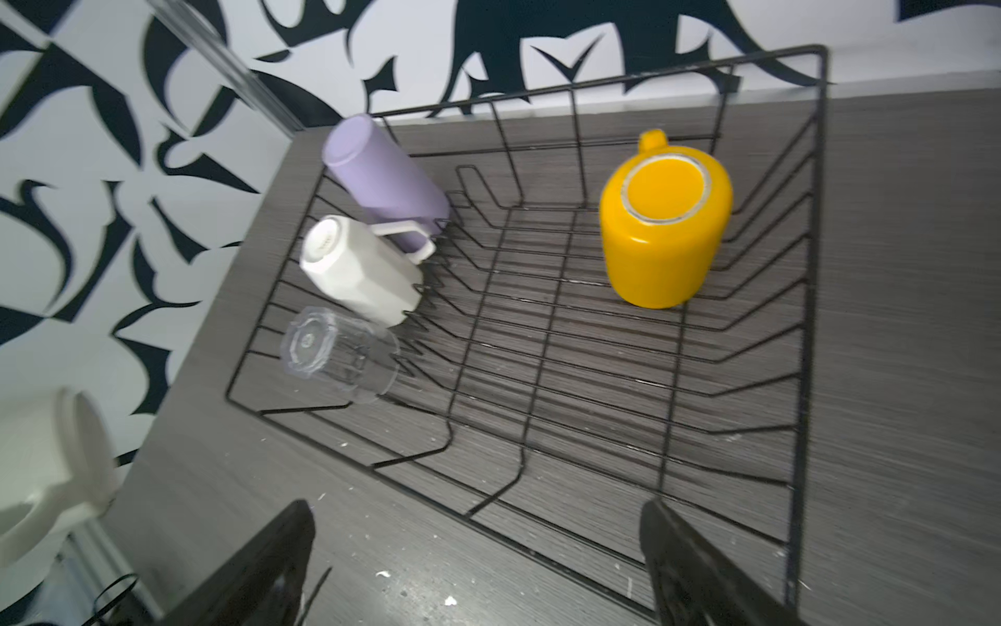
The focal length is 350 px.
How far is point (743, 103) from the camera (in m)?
0.369
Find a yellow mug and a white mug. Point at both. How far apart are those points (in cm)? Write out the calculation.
Yellow mug: at (669, 192), depth ~ 22.8 cm
White mug: at (359, 270), depth ~ 32.2 cm
Difference across the image ~ 23.7 cm
Depth difference = 32.2 - 22.8 = 9.4 cm
Total distance = sqrt(difference across the image**2 + depth difference**2) = sqrt(23.7**2 + 9.4**2) = 25.5 cm
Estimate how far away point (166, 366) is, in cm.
61.2
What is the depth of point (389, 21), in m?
0.459
